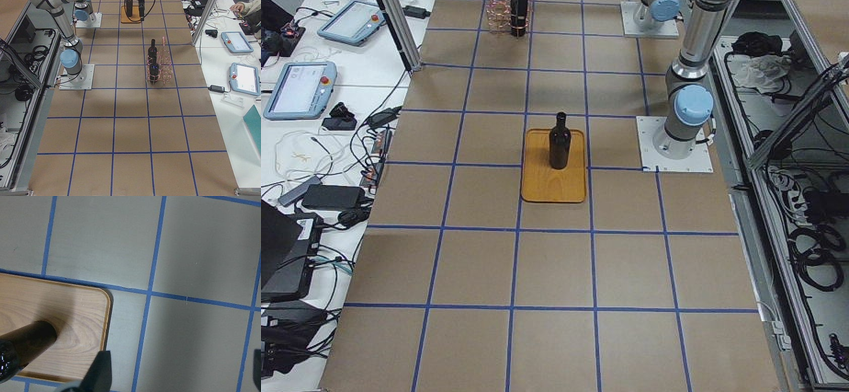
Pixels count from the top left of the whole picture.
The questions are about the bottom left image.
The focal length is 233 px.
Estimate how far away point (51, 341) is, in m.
0.503
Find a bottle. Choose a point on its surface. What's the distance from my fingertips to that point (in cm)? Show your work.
Where the fingertips would meet: pixel (180, 355), depth ≈ 16.0 cm
Bottle: pixel (25, 344), depth ≈ 41.4 cm
Ahead = object depth − fingertip depth = 41.4 − 16.0 = 25.4 cm
Right of the fingertips ≈ -25.7 cm
Down from the fingertips ≈ 7.3 cm
Straight-line distance = √(ahead² + right² + down²) = √(25.4² + (-25.7)² + 7.3²) = 36.9 cm
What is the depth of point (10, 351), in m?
0.368
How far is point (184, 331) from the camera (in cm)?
53.7
